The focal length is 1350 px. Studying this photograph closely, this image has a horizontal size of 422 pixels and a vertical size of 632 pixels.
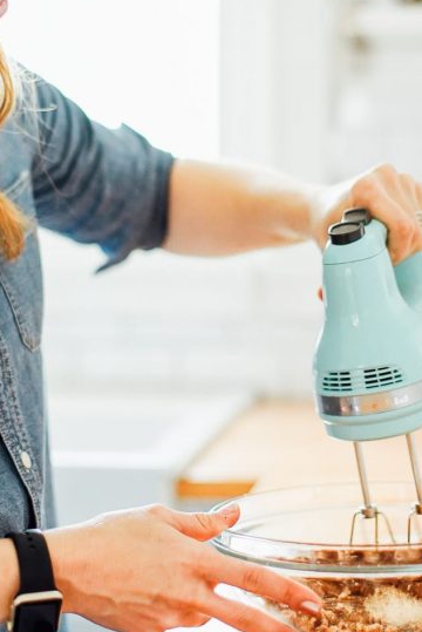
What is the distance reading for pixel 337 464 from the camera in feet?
6.63

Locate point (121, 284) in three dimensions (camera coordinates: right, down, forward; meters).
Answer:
(-0.18, -0.06, 2.67)

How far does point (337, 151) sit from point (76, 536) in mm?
1561

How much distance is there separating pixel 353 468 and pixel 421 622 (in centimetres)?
87

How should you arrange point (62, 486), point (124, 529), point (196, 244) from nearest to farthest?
point (124, 529) → point (196, 244) → point (62, 486)

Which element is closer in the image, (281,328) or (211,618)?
(211,618)

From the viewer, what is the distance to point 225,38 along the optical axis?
2.62m

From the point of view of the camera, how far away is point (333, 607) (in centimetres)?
113

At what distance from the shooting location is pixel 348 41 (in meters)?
2.46

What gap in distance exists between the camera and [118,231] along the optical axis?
1.65m

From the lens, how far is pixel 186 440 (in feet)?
7.01

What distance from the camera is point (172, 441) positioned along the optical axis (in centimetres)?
214

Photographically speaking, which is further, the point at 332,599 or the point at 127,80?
the point at 127,80

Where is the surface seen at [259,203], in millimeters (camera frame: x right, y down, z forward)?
(58, -133, 1595)

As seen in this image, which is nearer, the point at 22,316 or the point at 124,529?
the point at 124,529

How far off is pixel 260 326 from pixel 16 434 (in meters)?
1.36

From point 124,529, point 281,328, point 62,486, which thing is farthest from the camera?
point 281,328

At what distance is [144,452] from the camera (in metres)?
2.43

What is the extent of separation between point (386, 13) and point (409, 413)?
1.26m

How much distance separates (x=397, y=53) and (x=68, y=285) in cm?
79

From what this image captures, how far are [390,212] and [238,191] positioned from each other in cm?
38

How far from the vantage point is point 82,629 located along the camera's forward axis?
211 centimetres

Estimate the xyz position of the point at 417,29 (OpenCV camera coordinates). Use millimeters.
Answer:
(346, -477, 2238)
